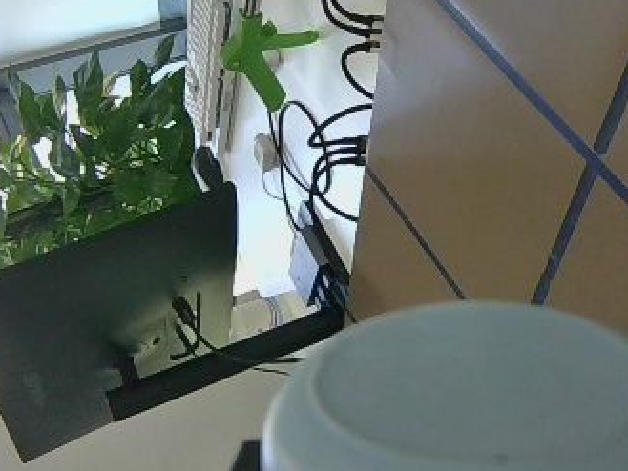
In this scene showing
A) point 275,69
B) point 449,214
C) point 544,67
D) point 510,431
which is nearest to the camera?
point 510,431

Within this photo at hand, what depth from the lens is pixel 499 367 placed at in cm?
11.9

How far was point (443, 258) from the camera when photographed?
0.76 metres

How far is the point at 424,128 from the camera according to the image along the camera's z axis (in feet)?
2.31

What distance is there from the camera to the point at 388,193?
81.4 cm

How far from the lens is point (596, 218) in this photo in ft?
1.77

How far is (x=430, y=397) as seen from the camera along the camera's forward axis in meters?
0.11

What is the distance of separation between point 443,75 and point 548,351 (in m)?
0.55

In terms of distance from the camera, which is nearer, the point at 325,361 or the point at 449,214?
the point at 325,361

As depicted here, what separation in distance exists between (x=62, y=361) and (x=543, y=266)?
705 millimetres

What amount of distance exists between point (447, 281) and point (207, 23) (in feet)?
2.20

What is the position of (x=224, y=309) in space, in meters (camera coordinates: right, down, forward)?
(-0.119, 0.099, 1.230)

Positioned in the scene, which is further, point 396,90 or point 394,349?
point 396,90

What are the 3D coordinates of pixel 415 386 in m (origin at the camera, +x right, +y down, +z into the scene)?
(0.013, 0.019, 0.116)

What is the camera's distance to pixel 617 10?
45.7cm

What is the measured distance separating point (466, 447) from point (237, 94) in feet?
4.27

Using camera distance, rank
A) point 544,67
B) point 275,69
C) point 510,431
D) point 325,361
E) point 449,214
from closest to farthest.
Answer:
point 510,431 → point 325,361 → point 544,67 → point 449,214 → point 275,69

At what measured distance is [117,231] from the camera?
3.268ft

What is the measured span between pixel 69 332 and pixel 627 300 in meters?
0.73

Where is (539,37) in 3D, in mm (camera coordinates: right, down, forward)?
(138, -122, 528)

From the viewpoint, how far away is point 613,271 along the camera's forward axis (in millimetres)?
544

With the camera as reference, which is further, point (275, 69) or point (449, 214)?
point (275, 69)

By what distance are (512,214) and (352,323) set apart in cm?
42.1
